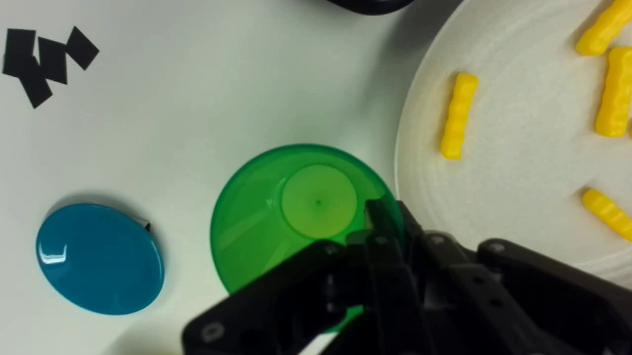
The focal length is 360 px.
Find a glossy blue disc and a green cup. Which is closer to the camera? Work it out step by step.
Glossy blue disc: at (99, 259), depth ≈ 27.8 cm
Green cup: at (256, 222), depth ≈ 18.7 cm
Depths: 18.7 < 27.8
Closer: green cup
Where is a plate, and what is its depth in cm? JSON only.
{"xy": [524, 196], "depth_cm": 25.2}
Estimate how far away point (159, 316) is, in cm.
30.4
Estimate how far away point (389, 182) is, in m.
0.26
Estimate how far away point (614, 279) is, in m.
0.26
